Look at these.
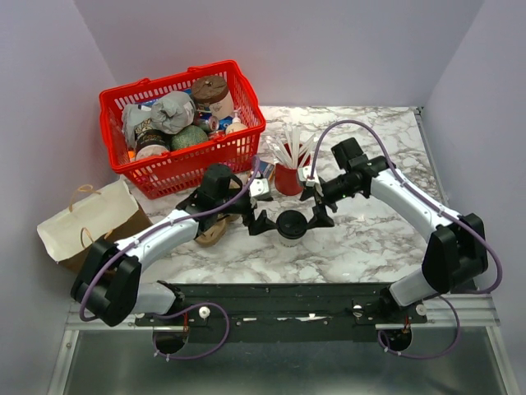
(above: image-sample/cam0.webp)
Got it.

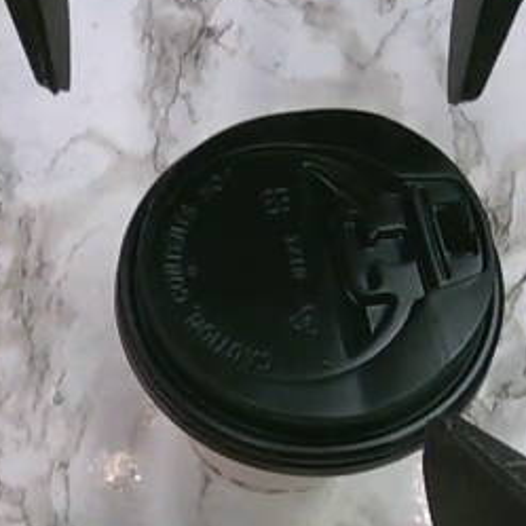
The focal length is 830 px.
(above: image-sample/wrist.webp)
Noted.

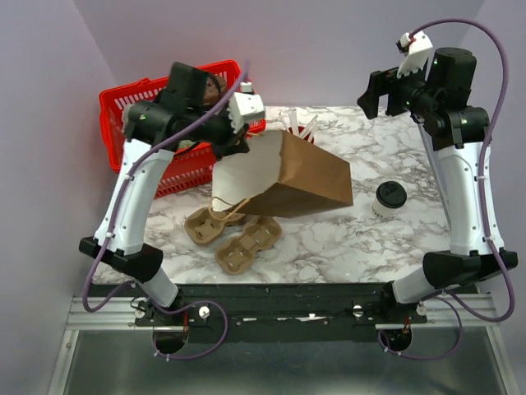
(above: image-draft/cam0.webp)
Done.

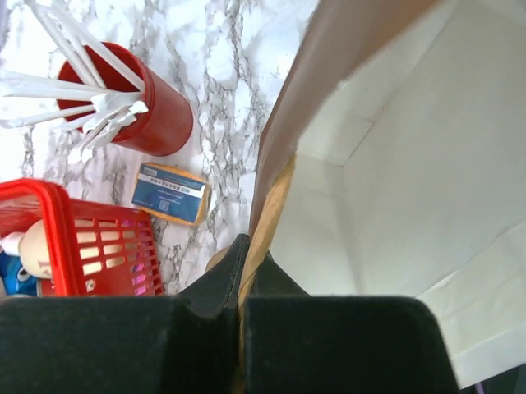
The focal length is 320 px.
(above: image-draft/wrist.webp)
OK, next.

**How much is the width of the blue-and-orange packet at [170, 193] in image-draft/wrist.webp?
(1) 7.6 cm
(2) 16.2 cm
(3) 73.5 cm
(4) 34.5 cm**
1

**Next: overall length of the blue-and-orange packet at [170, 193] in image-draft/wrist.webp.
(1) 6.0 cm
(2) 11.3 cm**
2

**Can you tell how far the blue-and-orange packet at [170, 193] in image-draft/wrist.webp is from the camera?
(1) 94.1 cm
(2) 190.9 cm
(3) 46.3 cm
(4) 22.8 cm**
3

